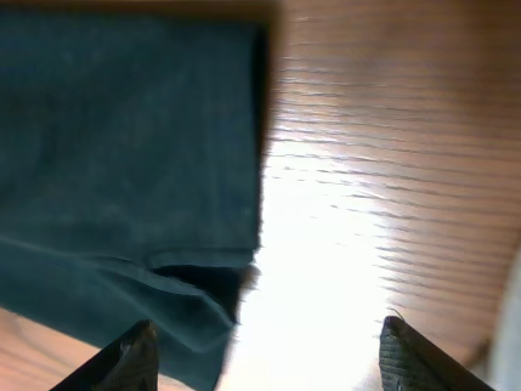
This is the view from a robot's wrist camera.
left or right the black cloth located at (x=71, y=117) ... left
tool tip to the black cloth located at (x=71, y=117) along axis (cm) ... 11.3
